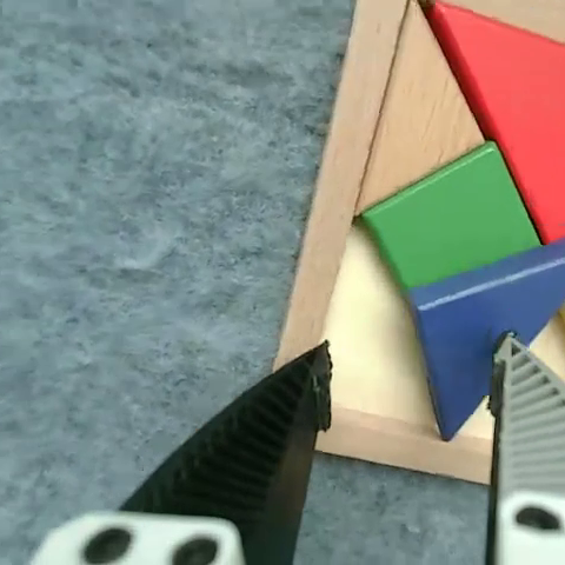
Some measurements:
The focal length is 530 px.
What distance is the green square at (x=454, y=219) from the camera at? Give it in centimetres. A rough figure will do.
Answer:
13 centimetres from the camera.
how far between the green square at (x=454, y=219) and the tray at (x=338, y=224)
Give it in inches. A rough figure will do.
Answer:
1 inch
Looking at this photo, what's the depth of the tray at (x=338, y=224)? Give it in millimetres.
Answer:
129 millimetres.
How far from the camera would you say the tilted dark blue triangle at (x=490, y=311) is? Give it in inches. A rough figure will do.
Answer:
It's about 5 inches away.
